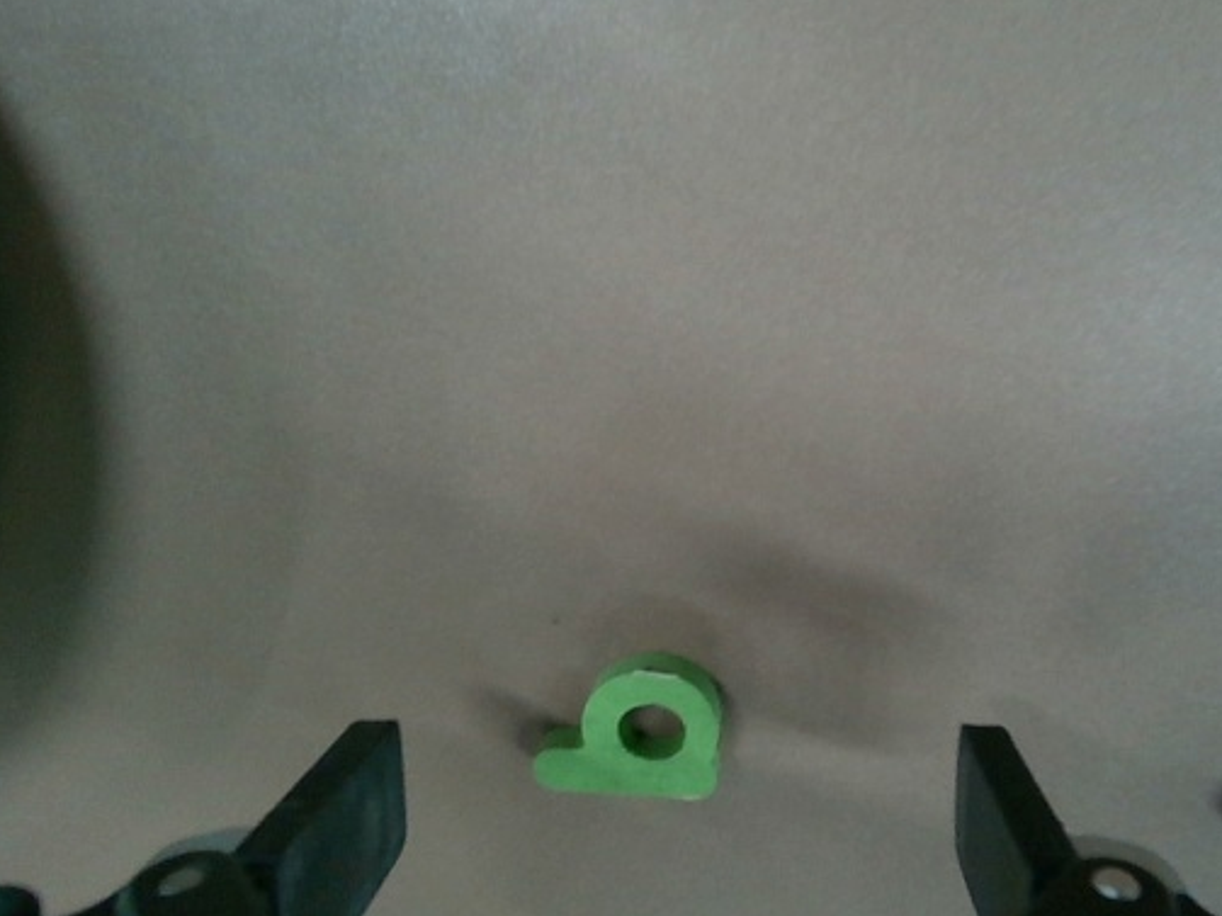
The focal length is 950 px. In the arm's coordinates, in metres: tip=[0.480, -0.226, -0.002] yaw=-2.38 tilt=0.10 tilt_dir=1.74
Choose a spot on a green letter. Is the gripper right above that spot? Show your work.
Green letter: pixel (637, 734)
Spot straight below the gripper: (680, 777)
Offset right in the picture ~ -0.008 m
Offset up in the picture ~ 0.005 m
Picture right, in the arm's axes = (cos(yaw), sin(yaw)) = (cos(-2.38), sin(-2.38)) = (-0.724, -0.690)
Picture up, in the arm's axes = (-sin(yaw), cos(yaw)) = (0.690, -0.724)
Move = offset right * picture right + offset up * picture up = -0.008 * (-0.724, -0.690) + 0.005 * (0.690, -0.724) = (0.009, 0.002) m
Goal = tip + move = (0.480, -0.226) + (0.009, 0.002) = (0.489, -0.224) m
Distance to move = sqrt(0.009**2 + 0.002**2) = 0.009 m
Lined up (within 0.02 m)? 0.009 < 0.02, so yes
